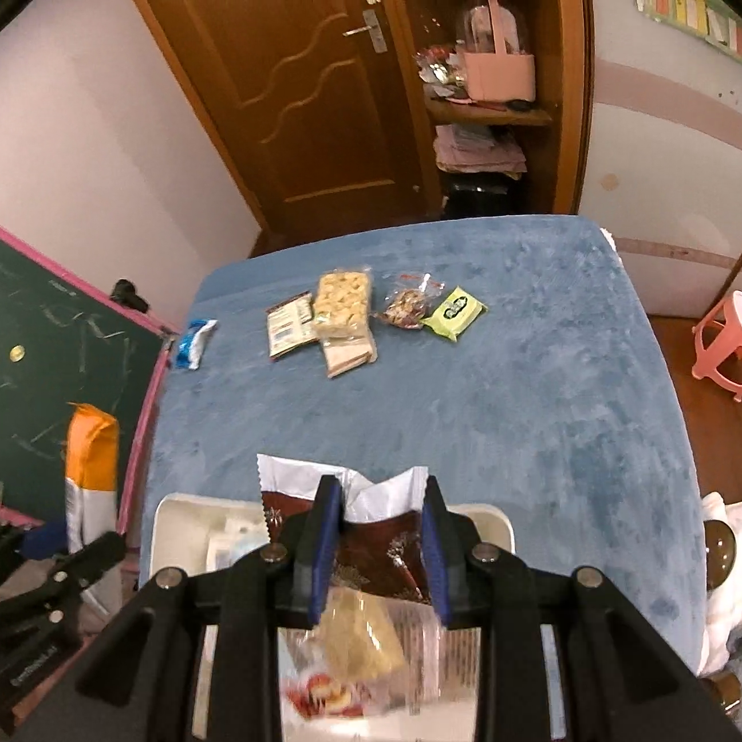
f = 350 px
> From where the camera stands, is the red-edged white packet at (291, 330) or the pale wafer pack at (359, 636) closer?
the pale wafer pack
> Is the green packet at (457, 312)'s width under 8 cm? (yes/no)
yes
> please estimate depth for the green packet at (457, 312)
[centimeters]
approx. 38.2 cm
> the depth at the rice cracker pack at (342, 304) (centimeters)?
approx. 38.6 cm
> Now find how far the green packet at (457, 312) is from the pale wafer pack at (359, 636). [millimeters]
approx. 333 mm
